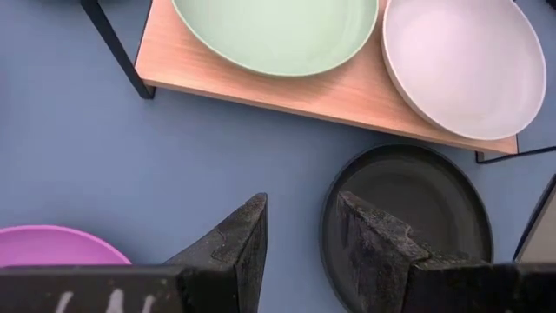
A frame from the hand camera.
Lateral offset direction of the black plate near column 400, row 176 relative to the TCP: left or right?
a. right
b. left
a.
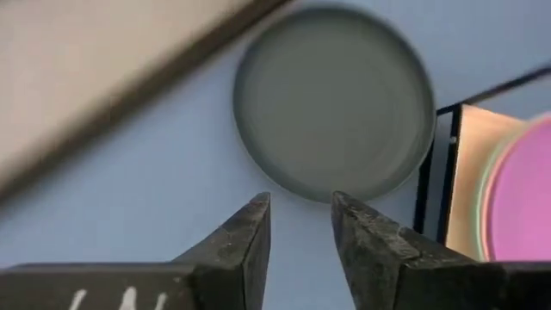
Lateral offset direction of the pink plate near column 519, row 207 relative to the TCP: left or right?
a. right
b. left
a.
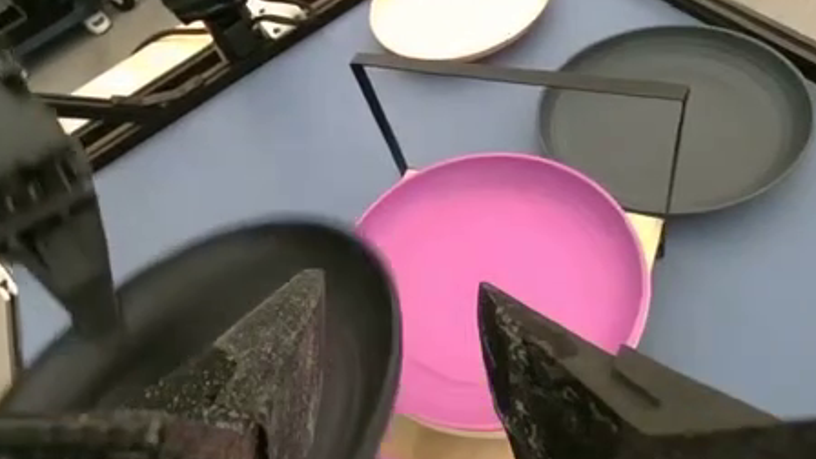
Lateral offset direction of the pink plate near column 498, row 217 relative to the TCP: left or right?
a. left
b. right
b.
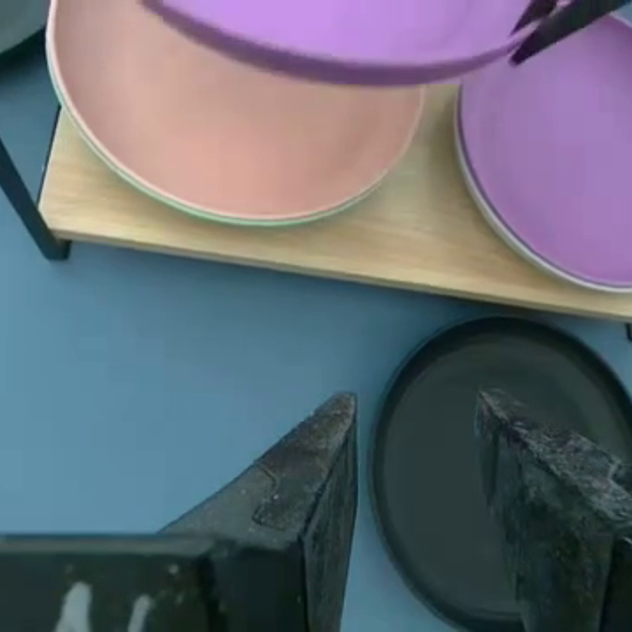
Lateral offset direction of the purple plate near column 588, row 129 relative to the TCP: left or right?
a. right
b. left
a.
